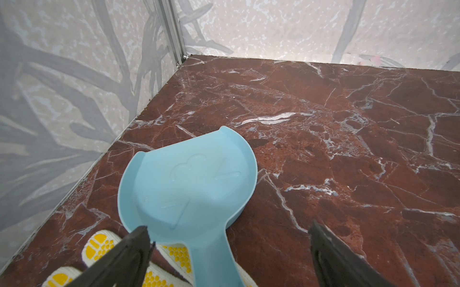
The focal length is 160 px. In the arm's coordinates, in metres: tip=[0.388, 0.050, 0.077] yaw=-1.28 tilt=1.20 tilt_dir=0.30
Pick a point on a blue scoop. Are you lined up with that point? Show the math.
Blue scoop: pixel (187, 184)
Going straight down, the gripper lands at: (232, 248)
Error right in the image ≈ -0.051 m
Error up in the image ≈ 0.064 m
Image right, in the arm's axes = (cos(yaw), sin(yaw)) = (cos(-1.28), sin(-1.28)) = (0.287, -0.958)
Image up, in the arm's axes = (-sin(yaw), cos(yaw)) = (0.958, 0.287)
Move = error right × image right + error up × image up = -0.051 × (0.287, -0.958) + 0.064 × (0.958, 0.287) = (0.047, 0.067) m
Target = tip + move = (0.388, 0.050) + (0.047, 0.067) = (0.435, 0.117) m
Distance to move = √(0.047² + 0.067²) = 0.082 m
Lined up (within 0.02 m)? 0.082 ≥ 0.02, so no
